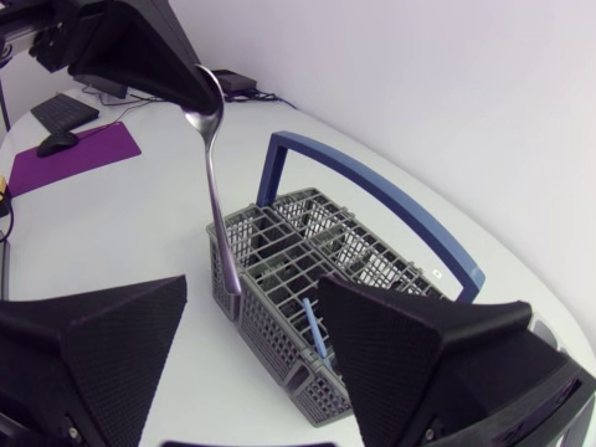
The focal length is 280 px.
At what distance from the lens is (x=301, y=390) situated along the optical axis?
230 mm

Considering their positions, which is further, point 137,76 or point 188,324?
point 188,324

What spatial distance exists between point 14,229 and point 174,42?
1.638 feet

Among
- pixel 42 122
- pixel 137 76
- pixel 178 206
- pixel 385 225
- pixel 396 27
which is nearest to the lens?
pixel 137 76

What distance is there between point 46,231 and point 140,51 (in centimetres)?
42.3

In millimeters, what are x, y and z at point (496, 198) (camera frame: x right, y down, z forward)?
(479, -52, 553)

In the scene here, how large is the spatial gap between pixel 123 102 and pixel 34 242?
27.39 inches

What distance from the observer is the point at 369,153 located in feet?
2.471

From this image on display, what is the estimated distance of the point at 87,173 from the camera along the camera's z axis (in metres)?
0.469

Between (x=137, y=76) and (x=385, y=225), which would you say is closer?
(x=137, y=76)

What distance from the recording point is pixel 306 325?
213 millimetres

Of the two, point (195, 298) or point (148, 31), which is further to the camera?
point (195, 298)

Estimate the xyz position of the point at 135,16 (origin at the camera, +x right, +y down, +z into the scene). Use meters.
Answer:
(-0.070, -0.095, 0.087)

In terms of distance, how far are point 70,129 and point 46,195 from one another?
35.0 centimetres

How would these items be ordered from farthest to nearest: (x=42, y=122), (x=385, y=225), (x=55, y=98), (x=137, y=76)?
1. (x=55, y=98)
2. (x=42, y=122)
3. (x=385, y=225)
4. (x=137, y=76)

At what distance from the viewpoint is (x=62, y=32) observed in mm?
66

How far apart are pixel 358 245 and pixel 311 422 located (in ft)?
0.638

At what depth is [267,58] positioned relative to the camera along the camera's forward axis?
0.938 metres

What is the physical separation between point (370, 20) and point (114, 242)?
0.783 metres

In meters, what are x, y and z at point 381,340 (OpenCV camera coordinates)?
(0.023, 0.031, 0.069)

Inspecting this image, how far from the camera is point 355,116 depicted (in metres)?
0.775

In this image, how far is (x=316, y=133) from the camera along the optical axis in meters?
0.787

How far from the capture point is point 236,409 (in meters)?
0.241
